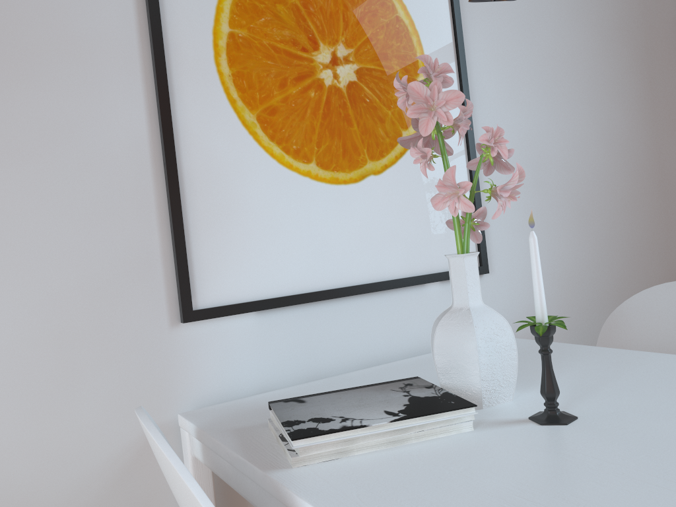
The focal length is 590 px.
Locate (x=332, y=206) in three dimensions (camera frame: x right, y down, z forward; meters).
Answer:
(0.03, -0.09, 1.28)

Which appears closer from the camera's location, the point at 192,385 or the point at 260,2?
the point at 192,385

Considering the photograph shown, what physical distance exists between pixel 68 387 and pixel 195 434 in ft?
0.79

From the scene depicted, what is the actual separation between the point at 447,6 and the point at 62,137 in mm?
994

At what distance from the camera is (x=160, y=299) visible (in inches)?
43.3

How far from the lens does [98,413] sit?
1.04 m

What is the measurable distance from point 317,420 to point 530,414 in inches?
12.3

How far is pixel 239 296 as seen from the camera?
117 cm

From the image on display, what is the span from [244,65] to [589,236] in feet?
3.74

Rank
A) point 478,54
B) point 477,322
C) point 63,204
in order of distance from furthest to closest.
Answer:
1. point 478,54
2. point 63,204
3. point 477,322

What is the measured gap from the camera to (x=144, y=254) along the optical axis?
3.58 ft

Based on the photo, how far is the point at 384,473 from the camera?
27.4 inches

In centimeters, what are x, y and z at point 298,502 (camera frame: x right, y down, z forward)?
(-3, 29, 66)

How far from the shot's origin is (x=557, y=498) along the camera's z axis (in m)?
0.59

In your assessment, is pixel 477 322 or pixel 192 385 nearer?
pixel 477 322

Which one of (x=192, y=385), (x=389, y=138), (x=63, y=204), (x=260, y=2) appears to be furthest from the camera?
(x=389, y=138)

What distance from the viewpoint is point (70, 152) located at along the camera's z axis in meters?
1.04

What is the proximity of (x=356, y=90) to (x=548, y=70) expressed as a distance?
26.9 inches

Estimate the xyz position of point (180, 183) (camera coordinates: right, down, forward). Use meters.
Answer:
(-0.27, -0.12, 1.12)

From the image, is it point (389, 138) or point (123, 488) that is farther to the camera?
point (389, 138)

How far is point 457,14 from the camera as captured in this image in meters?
1.49

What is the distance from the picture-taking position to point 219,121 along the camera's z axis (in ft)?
3.83

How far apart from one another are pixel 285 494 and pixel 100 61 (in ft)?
2.69
